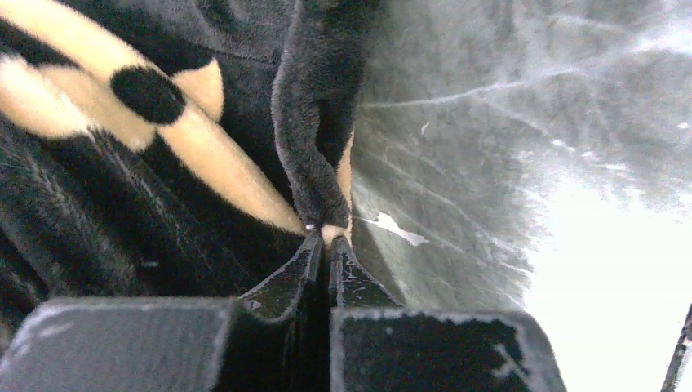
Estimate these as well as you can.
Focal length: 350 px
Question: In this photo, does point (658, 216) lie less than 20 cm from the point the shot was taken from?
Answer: yes

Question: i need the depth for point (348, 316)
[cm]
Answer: Maybe 3.4 cm.

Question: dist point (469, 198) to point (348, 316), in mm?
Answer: Looks like 129 mm.

